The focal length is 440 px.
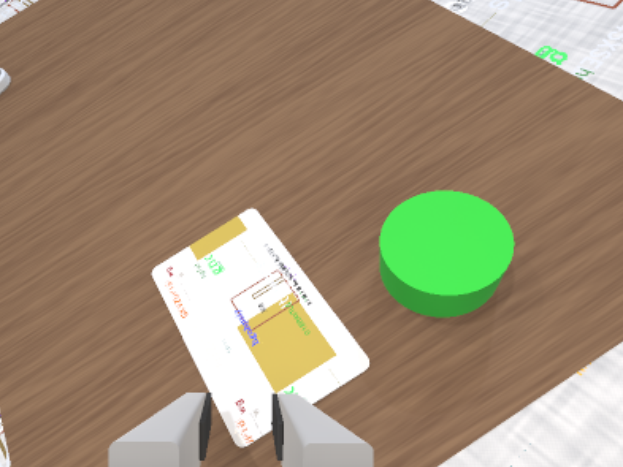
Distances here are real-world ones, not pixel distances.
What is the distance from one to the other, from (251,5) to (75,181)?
0.153 m

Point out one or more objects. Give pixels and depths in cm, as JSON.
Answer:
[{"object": "cap", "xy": [444, 252], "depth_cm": 15.0}, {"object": "card", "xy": [256, 323], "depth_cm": 16.2}]

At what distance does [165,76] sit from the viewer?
25.6cm

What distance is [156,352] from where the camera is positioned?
16.1 centimetres

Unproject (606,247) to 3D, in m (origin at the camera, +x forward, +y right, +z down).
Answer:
(0.164, 0.096, 0.006)

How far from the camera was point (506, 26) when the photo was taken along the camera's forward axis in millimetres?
232

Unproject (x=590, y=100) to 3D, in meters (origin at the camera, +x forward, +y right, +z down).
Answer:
(0.200, 0.108, -0.051)

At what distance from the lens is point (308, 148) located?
8.20 inches

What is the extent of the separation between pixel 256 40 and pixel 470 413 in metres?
0.221

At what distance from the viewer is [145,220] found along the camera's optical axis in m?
0.199

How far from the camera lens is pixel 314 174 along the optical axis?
199 millimetres

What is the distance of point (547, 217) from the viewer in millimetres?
173

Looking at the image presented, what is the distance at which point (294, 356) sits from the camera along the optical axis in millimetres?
153
